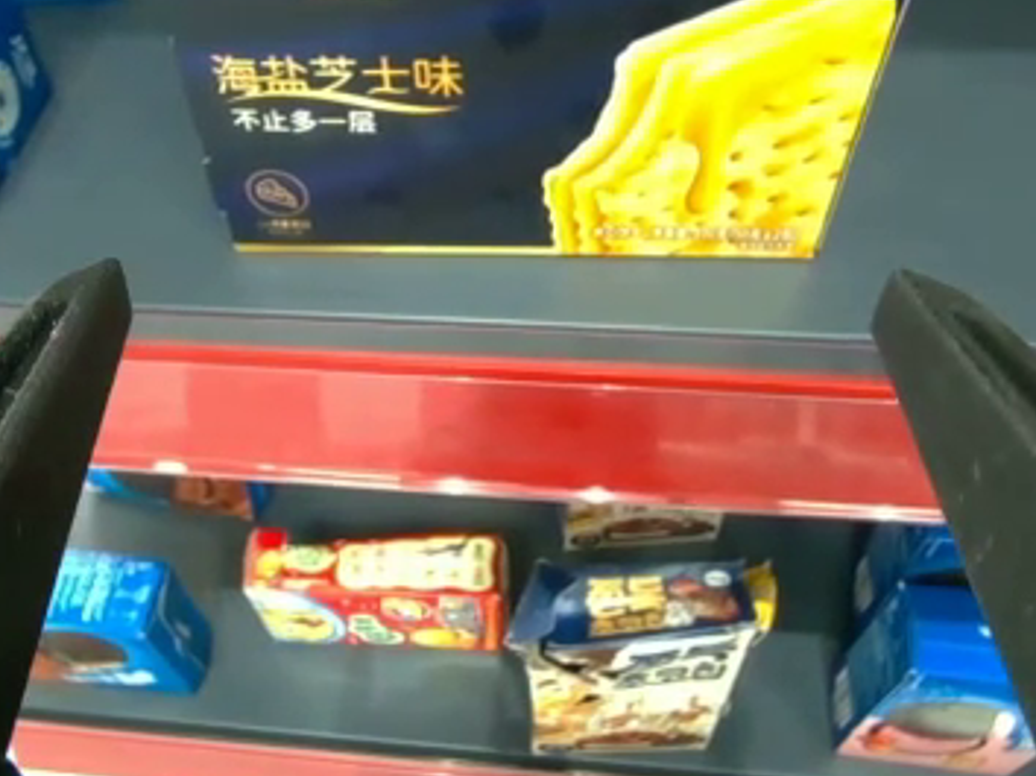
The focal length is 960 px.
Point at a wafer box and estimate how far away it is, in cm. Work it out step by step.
Location: (534, 19)
Opposite edges: (177, 35), (894, 35)
Size in pixels = 894 - 177 = 717 px
Actual size ≈ 15.3 cm
Distance = focal length · actual size / size in pixels = 960 · 15.3 / 717 = 20.5 cm
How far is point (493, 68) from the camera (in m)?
0.21
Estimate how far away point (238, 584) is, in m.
0.62
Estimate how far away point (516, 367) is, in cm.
24.1
